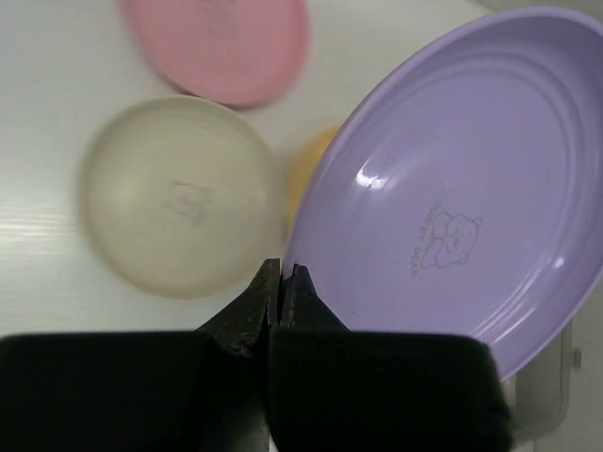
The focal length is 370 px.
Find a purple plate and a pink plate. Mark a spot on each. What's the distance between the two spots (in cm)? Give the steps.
Purple plate: pixel (450, 214), depth: about 16.9 cm
Pink plate: pixel (233, 52), depth: about 40.0 cm
Difference across the image: about 23.4 cm
Depth difference = 40.0 - 16.9 = 23.1 cm
Distance = sqrt(difference across the image^2 + depth difference^2) = sqrt(23.4^2 + 23.1^2) = 32.9 cm
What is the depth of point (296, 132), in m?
0.44
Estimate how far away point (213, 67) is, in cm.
38.9
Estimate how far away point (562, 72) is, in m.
0.15
